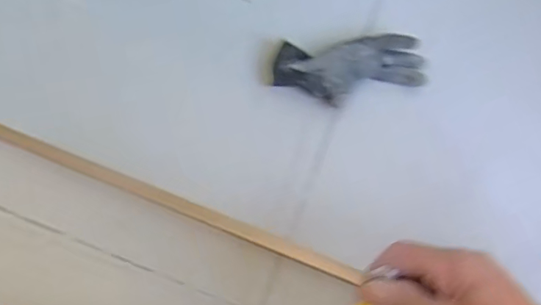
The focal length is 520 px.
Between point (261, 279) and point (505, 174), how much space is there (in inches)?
13.04

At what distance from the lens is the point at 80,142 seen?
2.653 ft

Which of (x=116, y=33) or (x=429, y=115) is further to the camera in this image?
(x=116, y=33)

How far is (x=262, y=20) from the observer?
0.767m

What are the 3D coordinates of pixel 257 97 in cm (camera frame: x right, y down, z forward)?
(-1.8, -7.7, 72.0)

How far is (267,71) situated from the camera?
0.695 meters

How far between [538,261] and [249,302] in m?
0.346

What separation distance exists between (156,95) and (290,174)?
253 mm

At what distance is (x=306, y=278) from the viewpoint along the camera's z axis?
2.064 ft

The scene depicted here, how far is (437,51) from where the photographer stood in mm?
698

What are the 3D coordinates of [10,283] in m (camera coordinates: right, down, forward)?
(-0.318, 0.160, 0.638)

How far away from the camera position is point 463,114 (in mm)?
668

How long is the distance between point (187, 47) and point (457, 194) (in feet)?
1.433

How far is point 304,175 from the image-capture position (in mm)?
678

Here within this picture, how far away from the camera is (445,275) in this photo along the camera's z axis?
0.315 m

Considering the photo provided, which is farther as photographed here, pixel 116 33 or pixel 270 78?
pixel 116 33

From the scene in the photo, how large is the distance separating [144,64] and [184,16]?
96mm

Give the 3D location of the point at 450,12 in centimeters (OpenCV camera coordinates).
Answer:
(25.4, -19.6, 72.2)

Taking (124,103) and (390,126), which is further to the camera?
(124,103)

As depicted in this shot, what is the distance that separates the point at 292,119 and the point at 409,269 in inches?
14.90

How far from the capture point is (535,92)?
2.147ft
